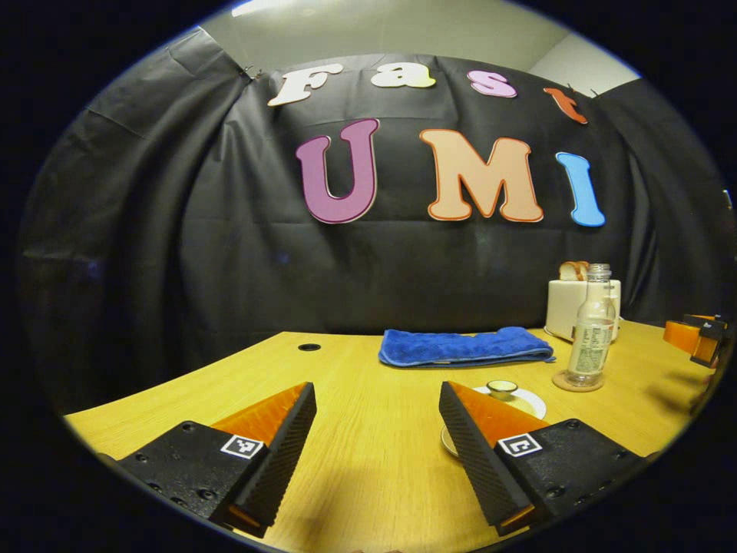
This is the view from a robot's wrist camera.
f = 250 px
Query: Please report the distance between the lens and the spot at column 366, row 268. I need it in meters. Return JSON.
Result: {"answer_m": 0.629}
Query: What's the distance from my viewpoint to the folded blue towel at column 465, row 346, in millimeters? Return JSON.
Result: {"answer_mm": 401}
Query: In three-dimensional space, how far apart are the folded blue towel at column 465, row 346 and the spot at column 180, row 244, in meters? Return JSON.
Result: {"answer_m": 0.747}
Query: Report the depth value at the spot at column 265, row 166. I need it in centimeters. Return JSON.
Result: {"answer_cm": 63.1}
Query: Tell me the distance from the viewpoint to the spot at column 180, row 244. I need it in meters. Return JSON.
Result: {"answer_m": 0.528}
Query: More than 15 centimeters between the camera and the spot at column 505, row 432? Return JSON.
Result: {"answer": false}
